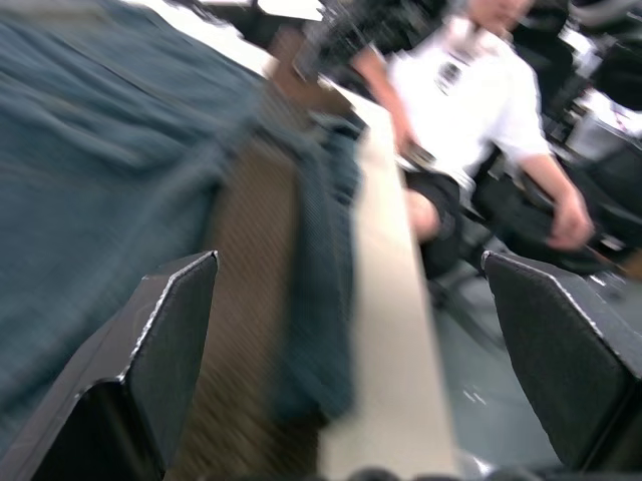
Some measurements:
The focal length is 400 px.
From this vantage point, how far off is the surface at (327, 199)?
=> 20.7cm
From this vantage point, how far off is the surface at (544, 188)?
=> 95.9cm
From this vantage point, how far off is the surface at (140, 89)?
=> 31.5cm
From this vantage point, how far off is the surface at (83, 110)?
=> 25.6cm
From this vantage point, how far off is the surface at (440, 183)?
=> 90.3cm
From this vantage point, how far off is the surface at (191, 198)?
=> 19.8cm
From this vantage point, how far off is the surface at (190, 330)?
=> 8.2cm
